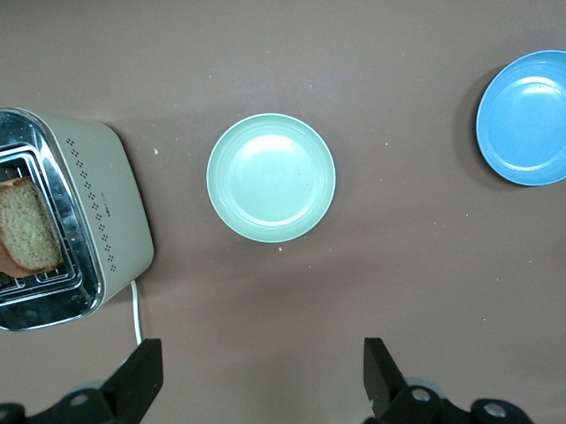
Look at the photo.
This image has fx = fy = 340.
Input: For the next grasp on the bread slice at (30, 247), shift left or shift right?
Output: left
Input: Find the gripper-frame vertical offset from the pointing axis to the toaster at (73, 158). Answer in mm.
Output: up: 108 millimetres
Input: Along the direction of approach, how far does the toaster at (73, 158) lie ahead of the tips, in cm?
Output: about 23.8 centimetres
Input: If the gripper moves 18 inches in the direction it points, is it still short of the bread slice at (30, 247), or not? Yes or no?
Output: no
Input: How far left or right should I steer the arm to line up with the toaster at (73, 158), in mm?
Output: left: 235 millimetres
